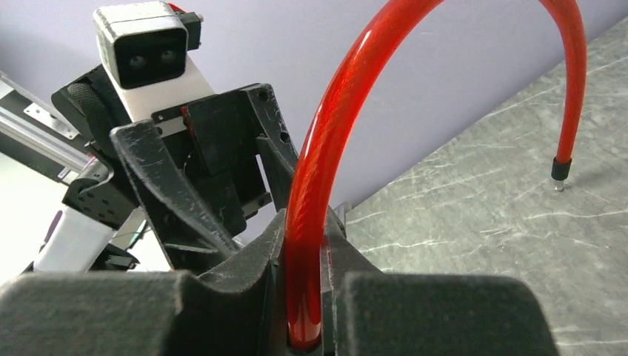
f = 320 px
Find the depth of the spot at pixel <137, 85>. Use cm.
Roughly 19.9 cm from the viewpoint.
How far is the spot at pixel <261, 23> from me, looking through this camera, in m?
Approximately 0.517 m.
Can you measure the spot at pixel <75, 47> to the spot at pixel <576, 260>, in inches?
Roughly 32.8 in.
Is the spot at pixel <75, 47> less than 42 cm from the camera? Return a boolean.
false
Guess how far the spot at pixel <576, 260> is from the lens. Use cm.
Estimated at 32.4 cm.
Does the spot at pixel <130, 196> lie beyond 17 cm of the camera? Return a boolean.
true
